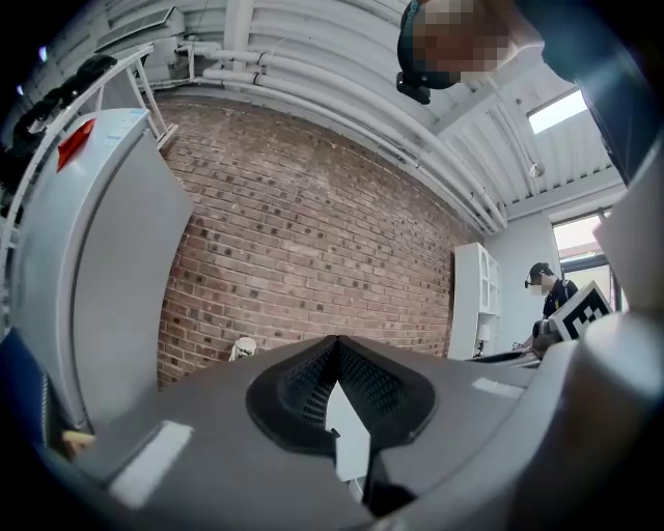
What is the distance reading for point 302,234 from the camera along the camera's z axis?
862mm

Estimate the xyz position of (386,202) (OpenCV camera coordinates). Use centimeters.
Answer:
(41.5, -46.1, 115.8)

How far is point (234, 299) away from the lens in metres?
0.682

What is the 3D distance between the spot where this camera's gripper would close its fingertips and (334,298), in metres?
0.784

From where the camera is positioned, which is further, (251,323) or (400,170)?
(400,170)

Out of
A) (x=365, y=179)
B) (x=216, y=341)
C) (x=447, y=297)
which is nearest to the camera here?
(x=216, y=341)

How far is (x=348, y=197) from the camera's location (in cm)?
102.1

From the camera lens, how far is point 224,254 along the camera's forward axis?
691 millimetres

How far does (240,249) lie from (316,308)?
50.8 cm

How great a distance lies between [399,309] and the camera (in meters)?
1.052

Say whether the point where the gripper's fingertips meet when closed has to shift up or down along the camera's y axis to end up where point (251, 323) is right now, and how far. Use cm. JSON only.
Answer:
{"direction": "down", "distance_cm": 25.2}

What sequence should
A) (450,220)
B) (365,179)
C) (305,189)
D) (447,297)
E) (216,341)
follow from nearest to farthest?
1. (216,341)
2. (305,189)
3. (365,179)
4. (447,297)
5. (450,220)

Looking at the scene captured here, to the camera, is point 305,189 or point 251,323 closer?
point 251,323

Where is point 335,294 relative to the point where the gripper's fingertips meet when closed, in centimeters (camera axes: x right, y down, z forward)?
(0.4, 13.4, 77.5)

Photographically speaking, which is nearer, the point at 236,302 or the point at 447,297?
the point at 236,302

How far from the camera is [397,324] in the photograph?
102.7cm

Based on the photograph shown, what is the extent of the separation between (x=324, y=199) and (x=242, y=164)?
1.818 ft

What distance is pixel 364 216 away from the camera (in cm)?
104.8

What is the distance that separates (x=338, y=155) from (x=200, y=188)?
956 mm

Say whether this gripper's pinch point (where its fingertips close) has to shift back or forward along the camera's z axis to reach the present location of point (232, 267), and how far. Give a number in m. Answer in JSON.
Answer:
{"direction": "forward", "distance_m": 0.589}

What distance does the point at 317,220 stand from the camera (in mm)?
911

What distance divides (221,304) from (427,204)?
1.841 m

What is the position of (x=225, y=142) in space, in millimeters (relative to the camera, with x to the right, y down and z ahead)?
(-696, -768, 748)

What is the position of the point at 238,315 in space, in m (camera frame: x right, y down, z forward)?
(-0.465, 0.266, 0.675)

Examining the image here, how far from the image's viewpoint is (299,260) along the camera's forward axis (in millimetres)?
833

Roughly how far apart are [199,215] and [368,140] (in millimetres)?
1405

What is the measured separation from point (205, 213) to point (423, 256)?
1562 mm
